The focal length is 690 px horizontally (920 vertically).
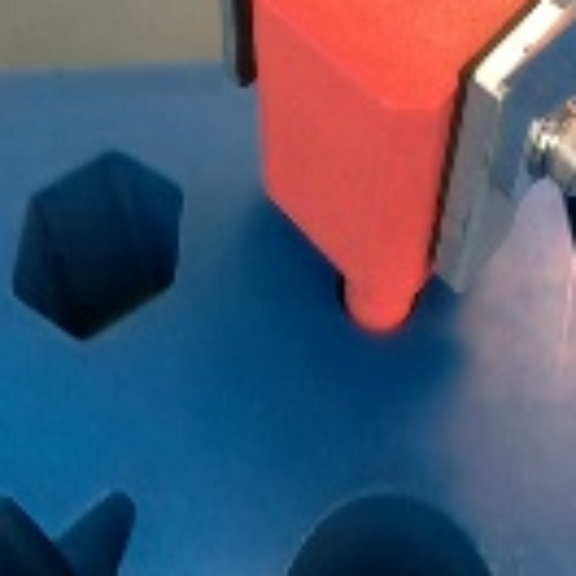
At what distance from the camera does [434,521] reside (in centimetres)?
13.7

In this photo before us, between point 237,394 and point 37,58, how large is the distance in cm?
17.6

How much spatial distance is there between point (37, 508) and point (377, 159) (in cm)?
8.6

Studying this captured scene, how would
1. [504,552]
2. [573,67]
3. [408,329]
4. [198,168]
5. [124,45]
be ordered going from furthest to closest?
[124,45], [198,168], [408,329], [504,552], [573,67]

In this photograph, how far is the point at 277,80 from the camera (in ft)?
0.42

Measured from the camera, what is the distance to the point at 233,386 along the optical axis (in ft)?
0.49

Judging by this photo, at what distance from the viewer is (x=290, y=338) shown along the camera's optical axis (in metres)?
0.15

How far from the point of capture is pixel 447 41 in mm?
112

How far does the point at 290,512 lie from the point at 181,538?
22mm

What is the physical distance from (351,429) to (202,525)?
3.3 cm

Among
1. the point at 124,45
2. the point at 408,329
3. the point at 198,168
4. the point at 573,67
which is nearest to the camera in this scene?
the point at 573,67

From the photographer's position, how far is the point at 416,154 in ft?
0.37

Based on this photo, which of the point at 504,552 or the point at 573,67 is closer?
the point at 573,67

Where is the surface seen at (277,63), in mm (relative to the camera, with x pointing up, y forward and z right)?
(31, 125, -2)

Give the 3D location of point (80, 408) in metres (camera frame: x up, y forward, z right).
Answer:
(-0.019, 0.148, -0.044)

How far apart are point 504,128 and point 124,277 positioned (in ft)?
0.43

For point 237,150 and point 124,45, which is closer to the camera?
point 237,150

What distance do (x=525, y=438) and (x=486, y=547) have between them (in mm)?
20

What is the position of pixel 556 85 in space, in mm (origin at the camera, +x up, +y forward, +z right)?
(23, 99, 40)

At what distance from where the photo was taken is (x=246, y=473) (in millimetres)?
140

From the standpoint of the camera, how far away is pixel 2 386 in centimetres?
15.2

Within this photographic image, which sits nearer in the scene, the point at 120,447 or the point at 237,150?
the point at 120,447

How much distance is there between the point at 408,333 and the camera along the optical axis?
0.15m
